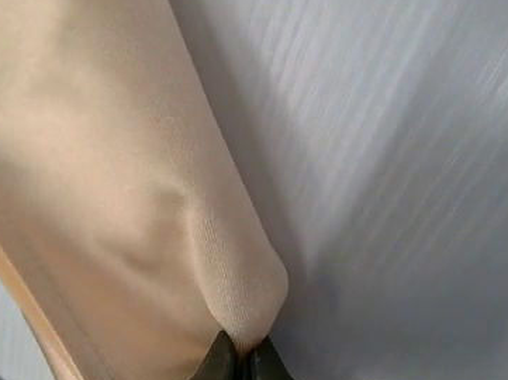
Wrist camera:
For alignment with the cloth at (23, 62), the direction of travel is left.
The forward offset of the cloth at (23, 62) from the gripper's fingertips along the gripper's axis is 54 millimeters.
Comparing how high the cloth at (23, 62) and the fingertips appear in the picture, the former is higher.
